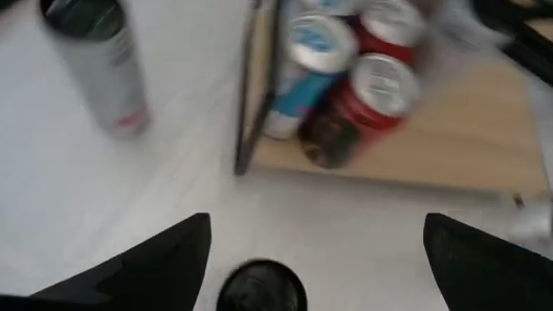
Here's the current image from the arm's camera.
Taking the spot at pixel column 301, row 295 as the closer one, how much farther is the spot at pixel column 234, row 51? Tell me briefly.

Looks like 235 mm.

How far back from the lens is the spot at pixel column 136, row 261? Tell me briefly.

Close to 71 mm.

How far off is the spot at pixel column 549, row 194 from whoever took this picture? Tell me briefly.

It's roughly 422 mm from the lens.

For this image, determine the depth of the spot at pixel column 494, row 283. Tell me briefly.

72 mm or so.

Next: the spot at pixel column 76, row 48 or the spot at pixel column 166, row 67, which is closer to the camera? Tell me briefly.

The spot at pixel column 76, row 48 is nearer.

Find the real distance, not the image one, between the spot at pixel column 301, row 295 and the spot at pixel column 234, row 51. Tell me briefly.

Roughly 325 mm in a straight line.

Estimate the real-world distance between the spot at pixel column 166, row 67 and the spot at pixel column 76, row 48. Tell me briefly.

approx 182 mm

